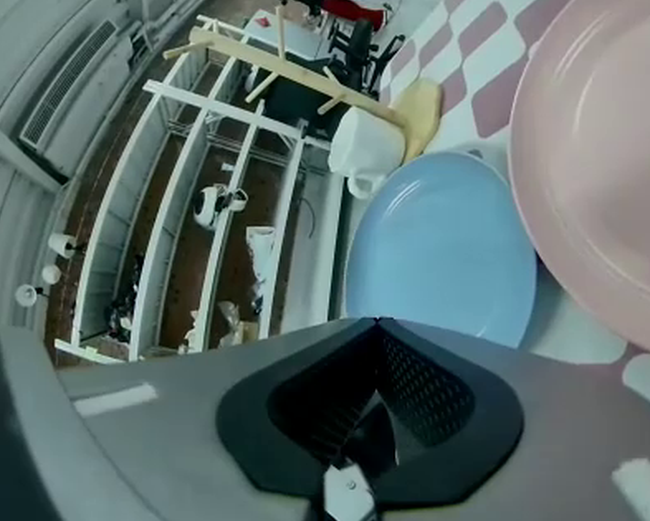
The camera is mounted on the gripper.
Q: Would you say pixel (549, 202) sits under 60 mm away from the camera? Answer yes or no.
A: no
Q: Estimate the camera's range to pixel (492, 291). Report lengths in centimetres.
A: 18.9 cm
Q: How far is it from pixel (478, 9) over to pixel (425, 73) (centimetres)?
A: 13.4 cm
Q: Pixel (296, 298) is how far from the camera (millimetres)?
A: 2494 mm
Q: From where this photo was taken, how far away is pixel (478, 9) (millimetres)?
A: 189 mm
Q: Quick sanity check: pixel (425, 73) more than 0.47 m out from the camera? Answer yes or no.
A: no
